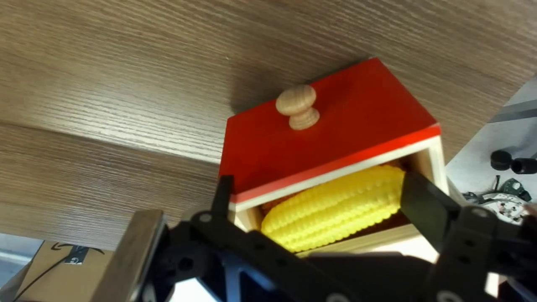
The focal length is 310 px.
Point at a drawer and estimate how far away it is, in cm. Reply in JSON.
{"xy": [332, 130], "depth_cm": 16.0}
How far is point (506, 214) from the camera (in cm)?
143.8
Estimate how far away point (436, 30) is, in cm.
20.6
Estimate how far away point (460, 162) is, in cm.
134.4
